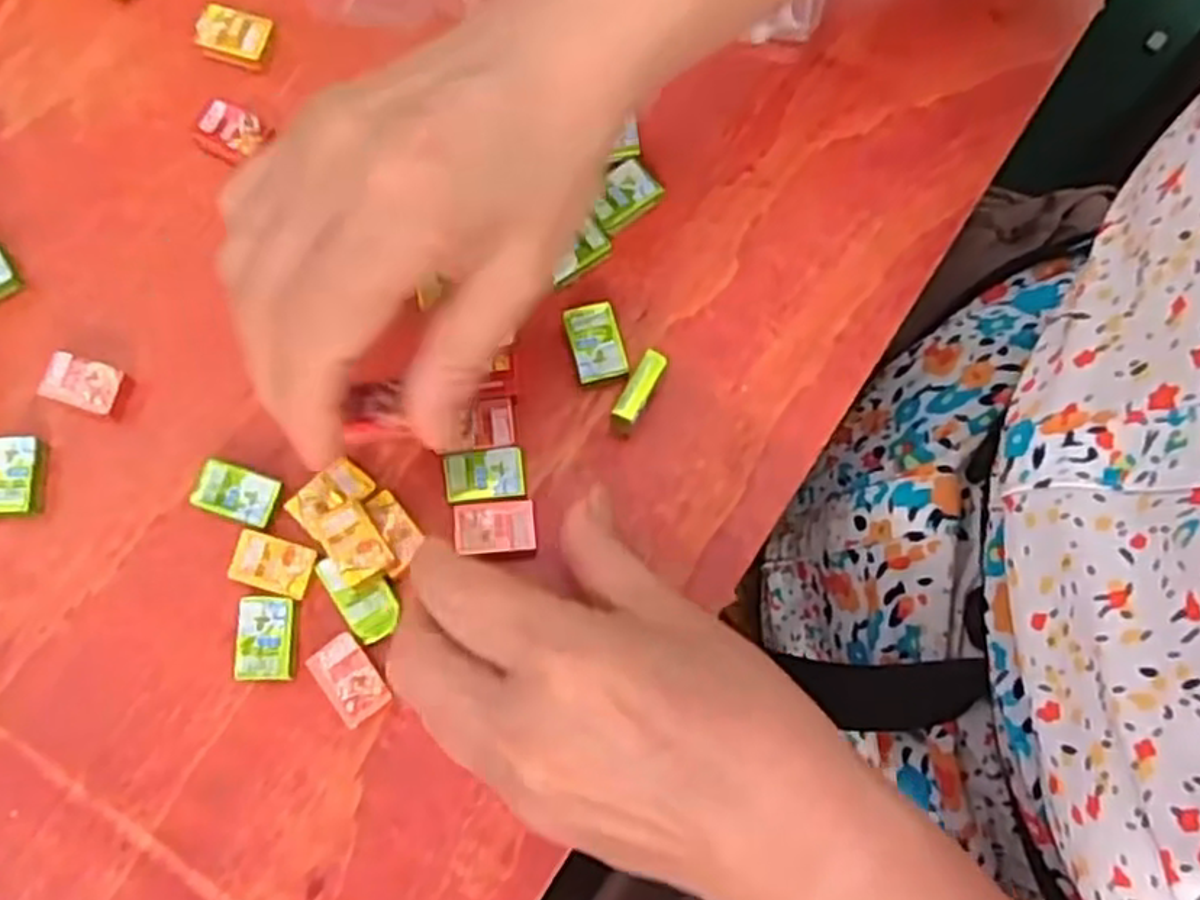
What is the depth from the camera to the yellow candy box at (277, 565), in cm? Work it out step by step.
Edge pixels: (233, 553), (311, 578)
True size parallel to the image plane ≈ 2.6 cm
Size in the image = sqrt((311 - 233)^2 + (578 - 553)^2) = 82 px
Focal length ≈ 930 px
Distance = focal length * true size / size in the image = 930 * 2.6 / 82 = 29.5 cm
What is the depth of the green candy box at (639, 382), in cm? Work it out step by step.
Edge pixels: (660, 351), (620, 422)
True size parallel to the image plane ≈ 2.6 cm
Size in the image = sqrt((660 - 620)^2 + (422 - 351)^2) = 81 px
Distance = focal length * true size / size in the image = 930 * 2.6 / 81 = 29.9 cm
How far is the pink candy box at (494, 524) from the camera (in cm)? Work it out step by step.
Edge pixels: (453, 531), (535, 525)
True size parallel to the image plane ≈ 2.6 cm
Size in the image = sqrt((535 - 453)^2 + (531 - 525)^2) = 82 px
Distance = focal length * true size / size in the image = 930 * 2.6 / 82 = 29.5 cm
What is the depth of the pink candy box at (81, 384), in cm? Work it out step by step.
Edge pixels: (44, 372), (119, 396)
True size parallel to the image plane ≈ 2.6 cm
Size in the image = sqrt((119 - 44)^2 + (396 - 372)^2) = 79 px
Distance = focal length * true size / size in the image = 930 * 2.6 / 79 = 30.6 cm
